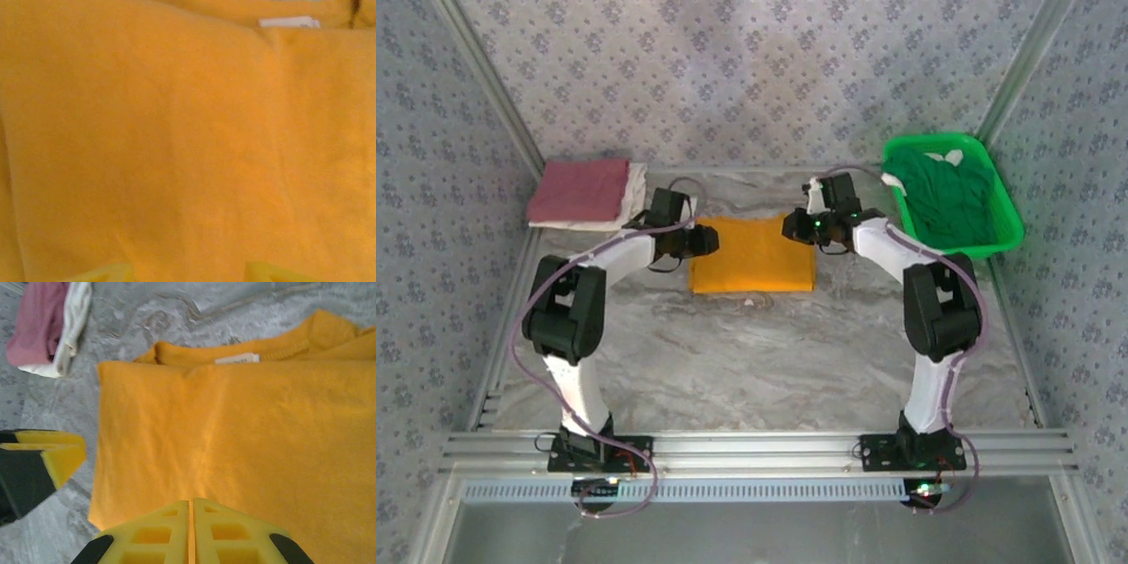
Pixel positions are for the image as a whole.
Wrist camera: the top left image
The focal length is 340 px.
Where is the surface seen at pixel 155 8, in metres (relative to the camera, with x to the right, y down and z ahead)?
(-0.013, -0.053, 0.137)

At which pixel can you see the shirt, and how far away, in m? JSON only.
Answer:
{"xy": [206, 136], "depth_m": 0.137}

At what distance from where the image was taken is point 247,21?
0.196 m

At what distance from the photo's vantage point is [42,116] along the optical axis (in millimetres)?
118

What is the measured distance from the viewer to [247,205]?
0.142 meters

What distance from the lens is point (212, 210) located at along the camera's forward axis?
13.3 cm

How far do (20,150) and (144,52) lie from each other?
2.24 inches

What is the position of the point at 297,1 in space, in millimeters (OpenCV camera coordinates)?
(68, -87, 216)

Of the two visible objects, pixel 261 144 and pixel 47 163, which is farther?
pixel 261 144

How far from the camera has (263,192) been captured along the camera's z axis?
0.147 m

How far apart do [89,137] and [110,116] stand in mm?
10

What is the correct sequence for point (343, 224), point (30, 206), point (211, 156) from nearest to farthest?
point (30, 206) < point (211, 156) < point (343, 224)

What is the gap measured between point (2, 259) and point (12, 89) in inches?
2.48

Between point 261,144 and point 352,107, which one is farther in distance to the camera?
point 352,107

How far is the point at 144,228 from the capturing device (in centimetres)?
12.2

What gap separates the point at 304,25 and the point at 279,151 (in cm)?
9.5

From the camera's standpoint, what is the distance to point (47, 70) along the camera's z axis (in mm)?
118

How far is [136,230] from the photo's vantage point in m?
0.121
